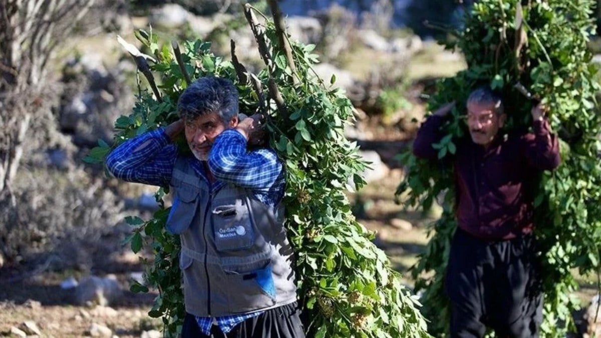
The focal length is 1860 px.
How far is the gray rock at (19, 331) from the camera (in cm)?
1078.1
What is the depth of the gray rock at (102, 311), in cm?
1217.2
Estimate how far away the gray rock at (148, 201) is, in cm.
1704.7
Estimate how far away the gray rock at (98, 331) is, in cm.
1125.8
